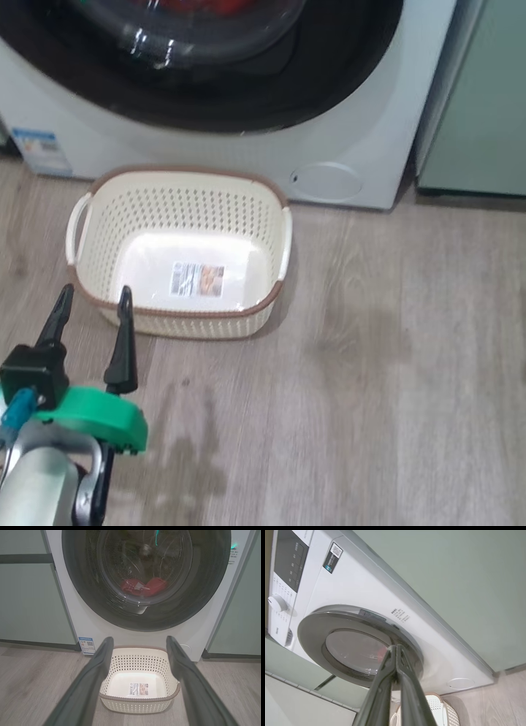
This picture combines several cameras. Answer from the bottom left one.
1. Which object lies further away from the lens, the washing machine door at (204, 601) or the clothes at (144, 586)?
Comparing the clothes at (144, 586) and the washing machine door at (204, 601), the more distant object is the clothes.
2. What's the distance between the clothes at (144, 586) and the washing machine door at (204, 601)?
Measured in 3D, the distance from the clothes at (144, 586) to the washing machine door at (204, 601) is 10.2 in.
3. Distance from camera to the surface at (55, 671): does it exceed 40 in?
No
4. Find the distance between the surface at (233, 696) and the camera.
The depth of the surface at (233, 696) is 21.4 in.
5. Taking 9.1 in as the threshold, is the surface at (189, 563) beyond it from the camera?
Yes
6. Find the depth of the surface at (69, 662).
From the lens, the surface at (69, 662) is about 30.0 in away.
